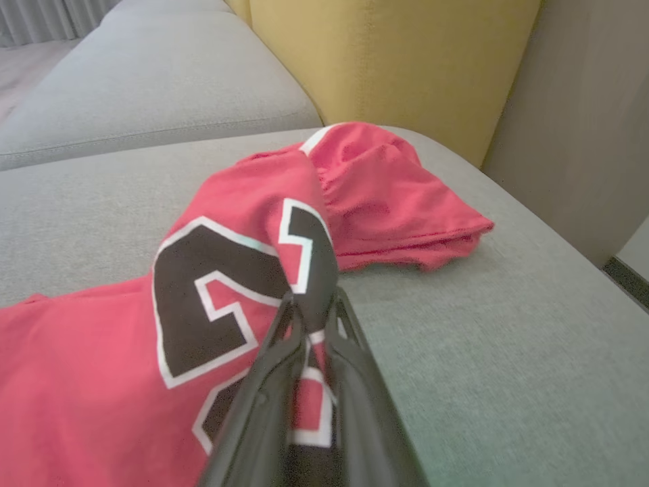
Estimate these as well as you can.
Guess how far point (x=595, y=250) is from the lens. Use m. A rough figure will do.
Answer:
~0.63 m.
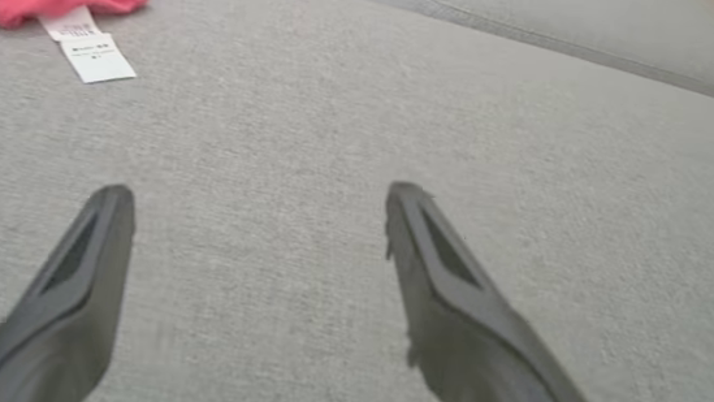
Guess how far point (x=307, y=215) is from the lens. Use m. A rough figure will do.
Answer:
~0.25 m.
